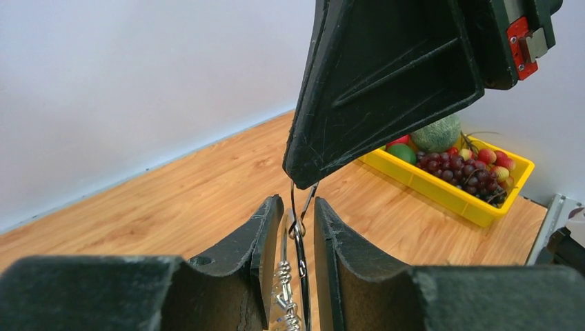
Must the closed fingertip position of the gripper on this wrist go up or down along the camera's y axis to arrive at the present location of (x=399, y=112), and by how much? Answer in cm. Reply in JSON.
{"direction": "up", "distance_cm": 4.0}

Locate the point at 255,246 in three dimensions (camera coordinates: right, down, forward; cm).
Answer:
(-1.2, 2.3, 8.7)

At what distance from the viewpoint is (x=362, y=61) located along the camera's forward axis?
0.360 feet

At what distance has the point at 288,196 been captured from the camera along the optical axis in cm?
65.2

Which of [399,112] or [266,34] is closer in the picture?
[399,112]

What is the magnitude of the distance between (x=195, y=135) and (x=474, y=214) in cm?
67.4

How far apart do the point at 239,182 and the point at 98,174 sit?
304 millimetres

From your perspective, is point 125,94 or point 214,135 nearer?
point 125,94

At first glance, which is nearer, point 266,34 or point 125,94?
point 125,94

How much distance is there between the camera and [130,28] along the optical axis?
1.865 feet

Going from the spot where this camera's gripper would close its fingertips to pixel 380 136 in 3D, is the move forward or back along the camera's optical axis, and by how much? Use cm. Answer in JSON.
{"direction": "back", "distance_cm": 2.9}

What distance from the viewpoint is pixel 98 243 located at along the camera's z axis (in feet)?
1.746

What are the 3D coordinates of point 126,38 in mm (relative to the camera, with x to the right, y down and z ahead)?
(-331, -252, 570)

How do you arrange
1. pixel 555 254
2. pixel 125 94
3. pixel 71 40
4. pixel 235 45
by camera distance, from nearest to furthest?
pixel 555 254 < pixel 71 40 < pixel 125 94 < pixel 235 45

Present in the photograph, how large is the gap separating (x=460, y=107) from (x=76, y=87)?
0.656m

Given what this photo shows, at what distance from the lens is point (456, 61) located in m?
0.106

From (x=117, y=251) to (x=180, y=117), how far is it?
0.341m

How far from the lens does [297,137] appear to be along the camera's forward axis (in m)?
0.118

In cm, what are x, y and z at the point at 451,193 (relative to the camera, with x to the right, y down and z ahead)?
(31.4, 5.1, 60.7)

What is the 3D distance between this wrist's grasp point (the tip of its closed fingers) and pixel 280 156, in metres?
0.621

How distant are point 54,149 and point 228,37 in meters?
0.441

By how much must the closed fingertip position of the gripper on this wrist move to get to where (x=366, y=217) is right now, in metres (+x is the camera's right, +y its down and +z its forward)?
(0.143, 0.084, 0.464)

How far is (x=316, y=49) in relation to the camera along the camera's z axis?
0.116m

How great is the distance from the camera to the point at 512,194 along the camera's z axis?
0.599 meters

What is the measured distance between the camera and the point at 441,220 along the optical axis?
2.022 feet

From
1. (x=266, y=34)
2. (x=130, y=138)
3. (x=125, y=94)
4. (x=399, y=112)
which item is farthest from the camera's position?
(x=266, y=34)

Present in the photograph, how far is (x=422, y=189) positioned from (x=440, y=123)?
171mm
